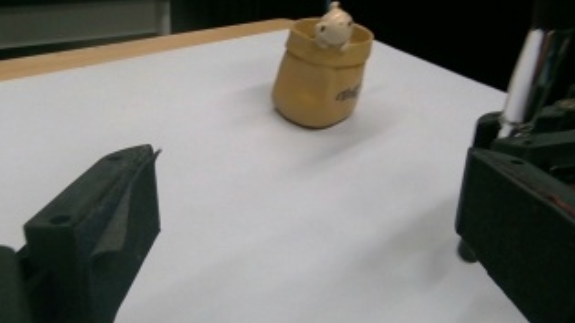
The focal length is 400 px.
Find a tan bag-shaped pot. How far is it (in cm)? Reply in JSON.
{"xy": [316, 88], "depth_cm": 33.3}
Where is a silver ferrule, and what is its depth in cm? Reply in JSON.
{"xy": [532, 86], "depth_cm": 15.7}
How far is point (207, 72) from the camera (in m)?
0.437
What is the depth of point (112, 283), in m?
0.074
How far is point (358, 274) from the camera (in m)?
0.229
